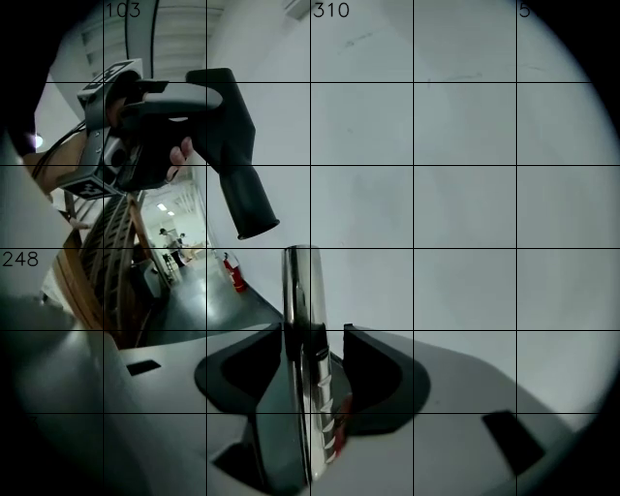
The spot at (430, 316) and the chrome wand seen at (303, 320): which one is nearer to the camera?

chrome wand seen at (303, 320)

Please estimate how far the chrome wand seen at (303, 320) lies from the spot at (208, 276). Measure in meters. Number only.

2.718

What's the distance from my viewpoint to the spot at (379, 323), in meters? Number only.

0.362

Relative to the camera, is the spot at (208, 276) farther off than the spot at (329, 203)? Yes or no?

yes

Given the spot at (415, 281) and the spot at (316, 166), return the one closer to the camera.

spot at (415, 281)

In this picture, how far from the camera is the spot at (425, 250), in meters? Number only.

0.220

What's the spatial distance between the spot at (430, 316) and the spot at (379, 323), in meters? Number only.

0.149

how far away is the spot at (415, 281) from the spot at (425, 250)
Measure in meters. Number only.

0.071

